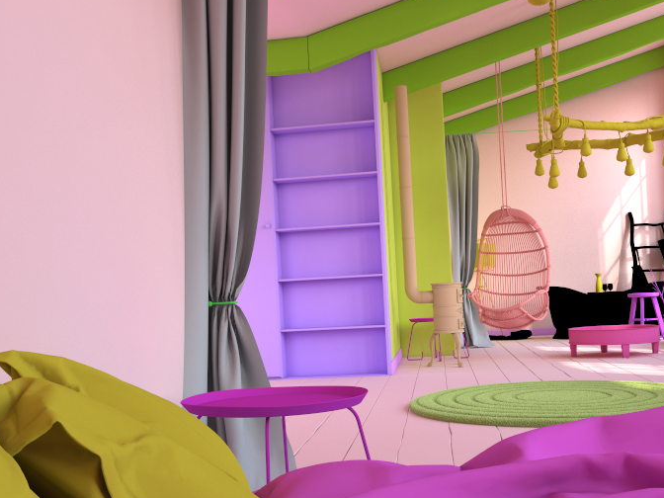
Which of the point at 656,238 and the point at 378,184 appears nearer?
the point at 378,184

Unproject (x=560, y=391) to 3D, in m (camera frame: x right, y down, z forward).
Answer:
(1.49, 0.93, 5.75)

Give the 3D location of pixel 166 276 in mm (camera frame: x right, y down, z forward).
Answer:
(-610, 100, 3205)

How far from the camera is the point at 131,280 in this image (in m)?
2.83

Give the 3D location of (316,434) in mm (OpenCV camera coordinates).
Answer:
(-84, 1025, 4801)

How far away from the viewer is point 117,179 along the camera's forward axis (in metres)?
2.76

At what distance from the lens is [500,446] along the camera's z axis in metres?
1.76

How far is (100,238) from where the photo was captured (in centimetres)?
259

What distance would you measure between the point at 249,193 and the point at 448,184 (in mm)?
8145

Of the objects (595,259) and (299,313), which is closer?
(299,313)

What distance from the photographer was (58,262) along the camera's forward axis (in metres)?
2.28

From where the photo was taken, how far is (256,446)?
11.3ft

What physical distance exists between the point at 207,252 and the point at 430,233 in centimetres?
687

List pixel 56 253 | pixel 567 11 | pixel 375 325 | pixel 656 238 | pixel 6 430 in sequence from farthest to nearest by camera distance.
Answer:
pixel 656 238, pixel 567 11, pixel 375 325, pixel 56 253, pixel 6 430

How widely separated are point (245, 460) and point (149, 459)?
223 centimetres

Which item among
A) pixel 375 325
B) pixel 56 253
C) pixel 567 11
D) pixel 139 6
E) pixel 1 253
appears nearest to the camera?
pixel 1 253

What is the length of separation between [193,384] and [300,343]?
502 centimetres

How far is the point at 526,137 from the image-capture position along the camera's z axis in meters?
13.3

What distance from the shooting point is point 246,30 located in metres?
3.72

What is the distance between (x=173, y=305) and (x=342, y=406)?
964 mm

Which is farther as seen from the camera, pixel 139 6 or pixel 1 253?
pixel 139 6

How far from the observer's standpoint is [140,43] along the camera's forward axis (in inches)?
122

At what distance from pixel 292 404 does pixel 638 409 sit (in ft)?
9.22
